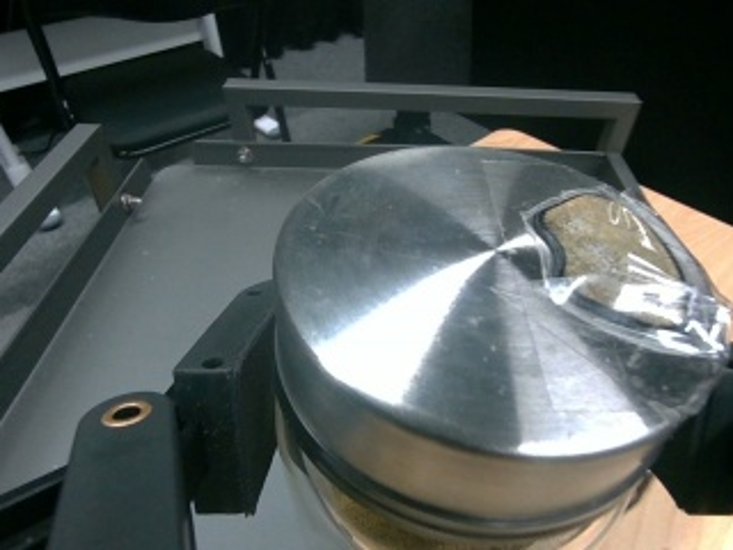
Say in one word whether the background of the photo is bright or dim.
Dim
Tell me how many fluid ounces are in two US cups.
Two US cups contain 16 US fluid ounces.
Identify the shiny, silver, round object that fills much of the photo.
It is the metal lid of a container.
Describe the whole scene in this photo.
A gripper with black fingers is holding a clear container topped with a shiny round lid that has an opening covered by clear film. Behind it is a grey tray-like surface with raised metal rails, next to a light wooden surface. The background is dim, with a dark chair-like object at the upper left.
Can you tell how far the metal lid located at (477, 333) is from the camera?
6.1 cm
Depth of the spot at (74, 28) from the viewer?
166.3 cm
